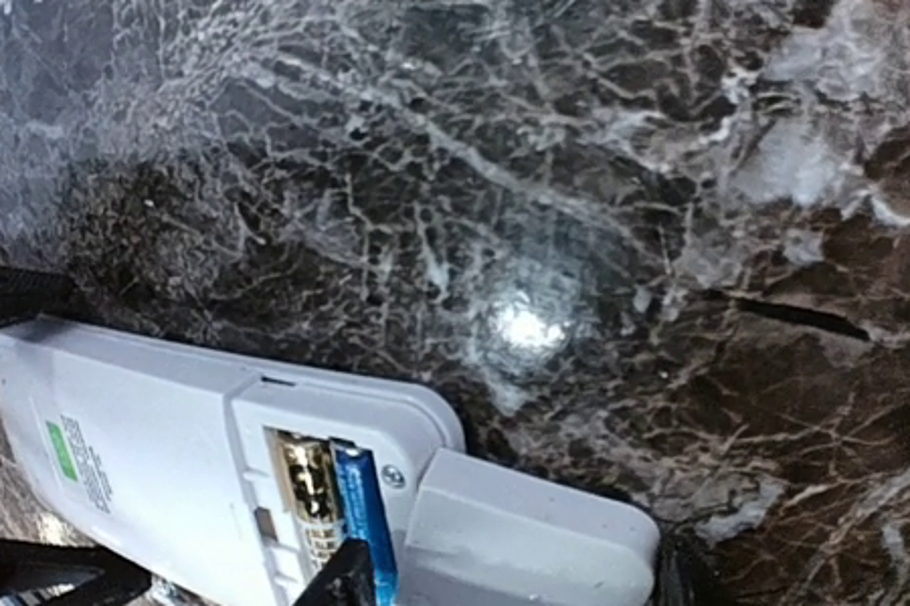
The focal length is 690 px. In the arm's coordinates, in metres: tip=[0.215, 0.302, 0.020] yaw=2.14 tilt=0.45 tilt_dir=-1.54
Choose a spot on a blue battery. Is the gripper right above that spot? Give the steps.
Blue battery: at (356, 469)
Where the gripper would land: (513, 571)
Gap right in the picture ≈ -0.023 m
Gap up in the picture ≈ 0.015 m
Picture right, in the arm's axes = (cos(yaw), sin(yaw)) = (cos(2.14), sin(2.14)) = (-0.539, 0.842)
Picture up, in the arm's axes = (-sin(yaw), cos(yaw)) = (-0.842, -0.539)
Move = gap right × picture right + gap up × picture up = -0.023 × (-0.539, 0.842) + 0.015 × (-0.842, -0.539) = (0.000, -0.027) m
Goal = tip + move = (0.215, 0.302) + (0.000, -0.027) = (0.215, 0.275) m
Length of the move = √(0.000² + (-0.027)²) = 0.027 m
Lined up (within 0.02 m)? 0.027 ≥ 0.02, so no
